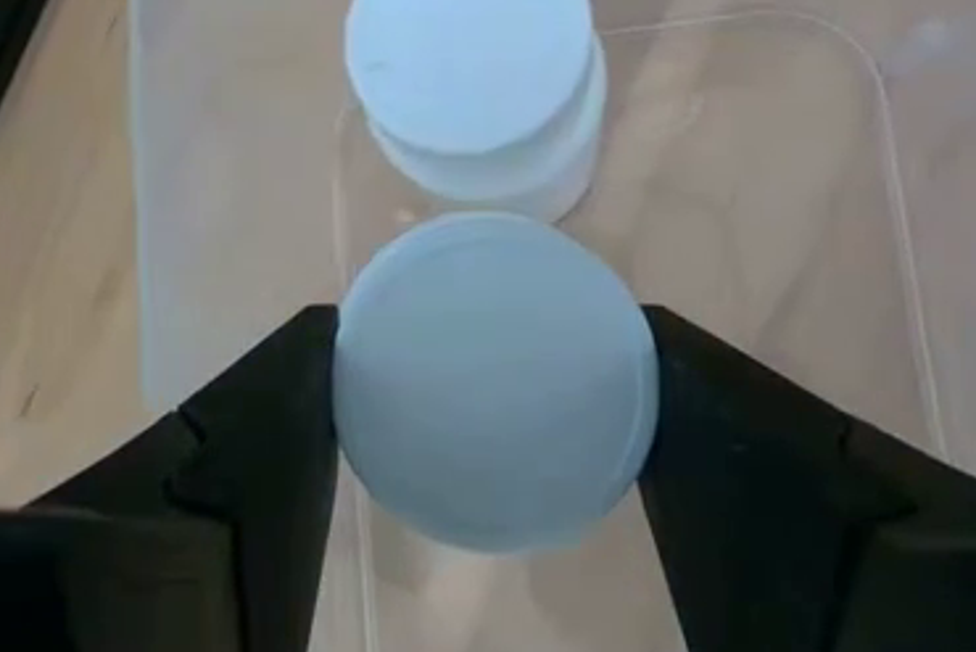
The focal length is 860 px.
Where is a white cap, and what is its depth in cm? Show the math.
Pixel: (494, 352)
Opposite edges: (495, 215), (495, 550)
Size in pixels = 550 - 215 = 335 px
Actual size: about 3.9 cm
Depth = focal length * actual size / size in pixels = 860 * 3.9 / 335 = 10.0 cm
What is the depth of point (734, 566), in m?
0.07
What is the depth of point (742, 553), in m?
0.07
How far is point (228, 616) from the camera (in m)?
0.06
